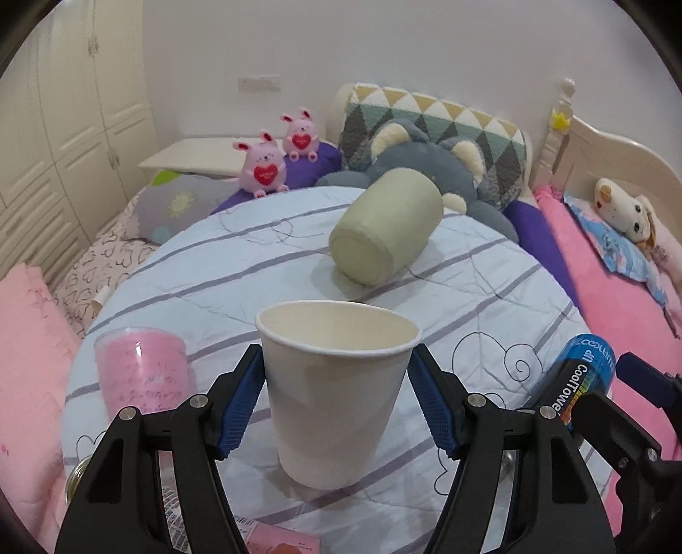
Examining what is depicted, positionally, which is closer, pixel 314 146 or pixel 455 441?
pixel 455 441

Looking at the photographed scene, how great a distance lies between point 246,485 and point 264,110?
1.384 metres

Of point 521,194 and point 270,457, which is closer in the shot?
point 270,457

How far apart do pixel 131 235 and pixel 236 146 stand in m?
0.777

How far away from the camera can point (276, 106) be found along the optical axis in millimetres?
1035

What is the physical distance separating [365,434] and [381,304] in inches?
5.14

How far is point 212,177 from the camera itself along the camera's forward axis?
37.44 inches

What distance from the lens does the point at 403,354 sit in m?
0.091

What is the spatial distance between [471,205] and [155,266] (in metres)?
0.767

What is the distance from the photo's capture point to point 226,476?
0.120 m

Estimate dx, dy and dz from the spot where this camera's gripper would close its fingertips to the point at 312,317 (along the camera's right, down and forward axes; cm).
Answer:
(-1.1, -1.6, 0.0)

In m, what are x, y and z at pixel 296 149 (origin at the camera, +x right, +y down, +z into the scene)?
(-0.118, -0.393, 0.714)

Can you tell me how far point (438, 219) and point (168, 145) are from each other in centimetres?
190.5

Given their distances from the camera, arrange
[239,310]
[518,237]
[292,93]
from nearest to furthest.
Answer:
1. [239,310]
2. [518,237]
3. [292,93]

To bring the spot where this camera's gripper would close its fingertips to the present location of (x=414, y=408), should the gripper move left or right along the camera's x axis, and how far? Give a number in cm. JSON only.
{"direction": "right", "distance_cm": 5.4}

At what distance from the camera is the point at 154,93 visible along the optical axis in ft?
3.540

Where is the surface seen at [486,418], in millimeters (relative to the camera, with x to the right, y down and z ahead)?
(47, 43, 63)

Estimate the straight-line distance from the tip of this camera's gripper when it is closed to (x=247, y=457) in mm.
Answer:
94

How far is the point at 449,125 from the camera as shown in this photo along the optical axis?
0.710 m

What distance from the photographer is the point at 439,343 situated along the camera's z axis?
194 mm

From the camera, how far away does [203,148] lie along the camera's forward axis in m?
1.128

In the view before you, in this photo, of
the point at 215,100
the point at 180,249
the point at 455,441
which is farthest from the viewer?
the point at 215,100

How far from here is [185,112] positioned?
3.803 ft

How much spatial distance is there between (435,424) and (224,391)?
0.074 m

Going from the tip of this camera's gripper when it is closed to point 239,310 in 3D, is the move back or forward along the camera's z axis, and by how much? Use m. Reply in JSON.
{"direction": "forward", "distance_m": 0.075}

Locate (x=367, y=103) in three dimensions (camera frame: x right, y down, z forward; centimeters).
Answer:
(11.1, -61.7, 76.1)

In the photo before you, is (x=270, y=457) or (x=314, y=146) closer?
(x=270, y=457)
